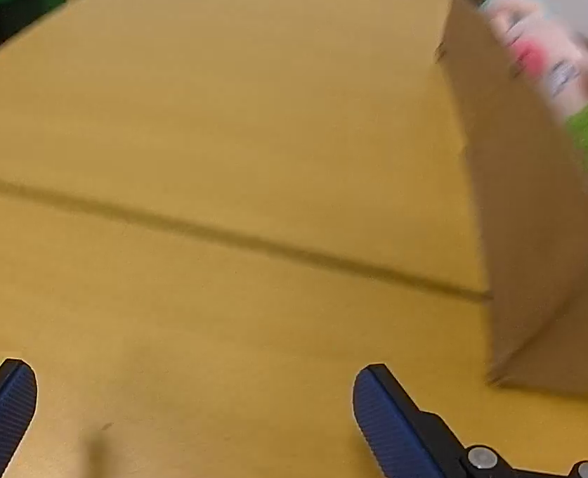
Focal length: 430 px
<question>Report the depth value at the spot at pixel (152,298). Round it.</question>
<answer>About 7 in</answer>
<question>Can you estimate how far the spot at pixel (161,441) is from the spot at pixel (443,221)? Round it.</question>
<answer>About 7 in</answer>
<question>Give me the depth of the spot at pixel (100,393). Round it.</question>
<answer>About 6 in</answer>
